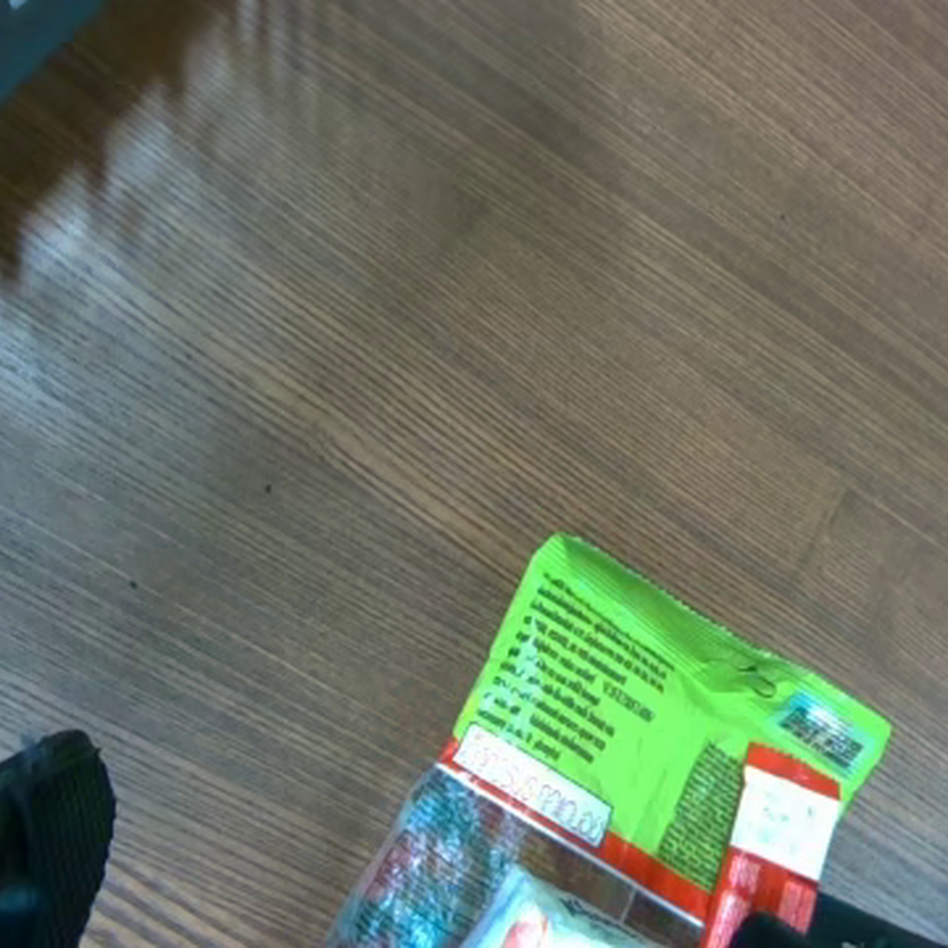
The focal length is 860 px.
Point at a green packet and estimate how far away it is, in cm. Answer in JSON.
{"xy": [628, 699], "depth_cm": 25.3}
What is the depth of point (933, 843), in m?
0.302
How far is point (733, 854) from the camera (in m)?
0.250
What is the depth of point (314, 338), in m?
0.263
